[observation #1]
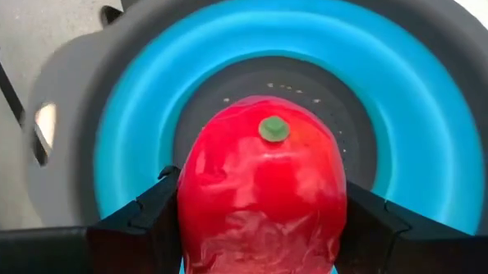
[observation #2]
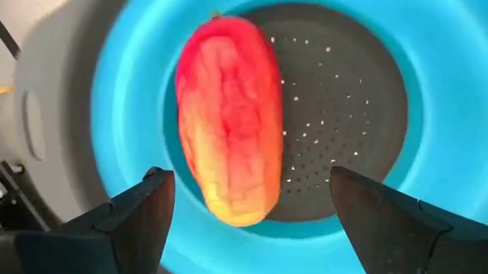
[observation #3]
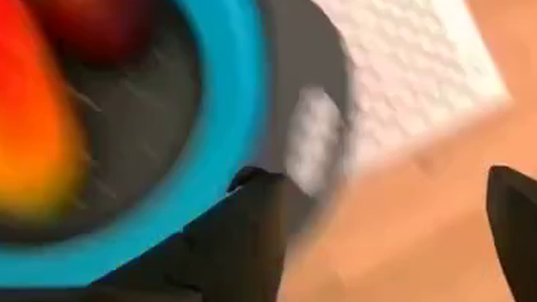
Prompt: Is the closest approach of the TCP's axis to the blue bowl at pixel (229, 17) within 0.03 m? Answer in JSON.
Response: {"value": false}

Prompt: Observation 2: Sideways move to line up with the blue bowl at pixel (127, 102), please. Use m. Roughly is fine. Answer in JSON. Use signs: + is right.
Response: {"right_m": -0.06}

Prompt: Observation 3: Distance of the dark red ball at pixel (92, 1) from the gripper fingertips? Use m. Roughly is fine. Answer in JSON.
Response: {"value_m": 0.16}

